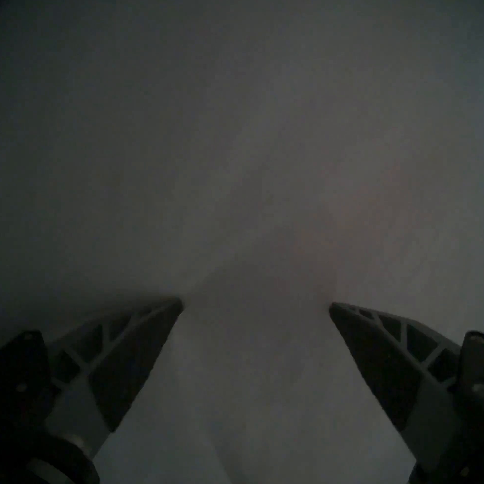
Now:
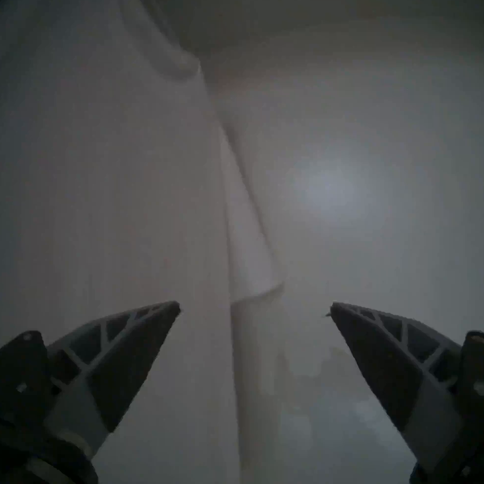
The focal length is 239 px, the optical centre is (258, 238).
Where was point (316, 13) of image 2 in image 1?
out of view
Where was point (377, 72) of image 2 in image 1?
out of view
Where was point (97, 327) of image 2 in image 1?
on the gripper
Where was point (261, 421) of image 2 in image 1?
hidden
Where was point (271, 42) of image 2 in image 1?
out of view
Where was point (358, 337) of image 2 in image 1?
on the gripper
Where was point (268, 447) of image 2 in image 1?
hidden
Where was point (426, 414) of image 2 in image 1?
on the gripper
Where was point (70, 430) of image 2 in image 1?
on the gripper
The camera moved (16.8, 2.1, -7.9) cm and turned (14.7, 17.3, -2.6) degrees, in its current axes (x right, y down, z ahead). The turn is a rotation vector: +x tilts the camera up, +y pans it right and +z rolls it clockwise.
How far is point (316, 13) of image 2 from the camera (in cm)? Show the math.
Match in image 1: out of view, so can't triangulate
Depth by eye ≈ 36.1 cm
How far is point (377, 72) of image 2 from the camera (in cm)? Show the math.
Match in image 1: out of view, so can't triangulate
Depth by eye ≈ 33.8 cm
